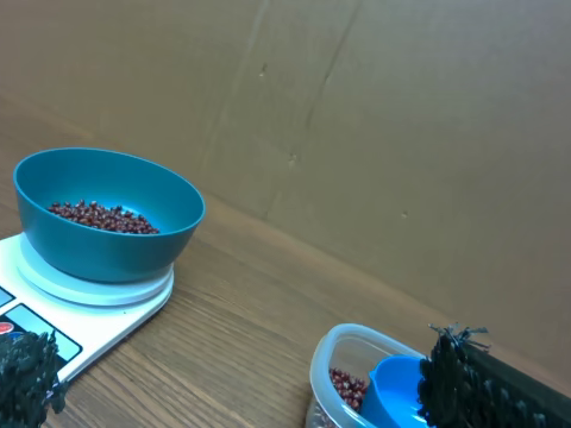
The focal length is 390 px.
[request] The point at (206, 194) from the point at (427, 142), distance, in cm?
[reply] 36.4
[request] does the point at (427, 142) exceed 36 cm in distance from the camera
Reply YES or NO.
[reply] YES
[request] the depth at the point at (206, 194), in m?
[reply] 0.677
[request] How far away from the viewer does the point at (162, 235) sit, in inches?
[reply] 11.7
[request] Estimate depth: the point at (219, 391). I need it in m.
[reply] 0.316
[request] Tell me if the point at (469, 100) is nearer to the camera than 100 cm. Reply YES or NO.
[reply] YES
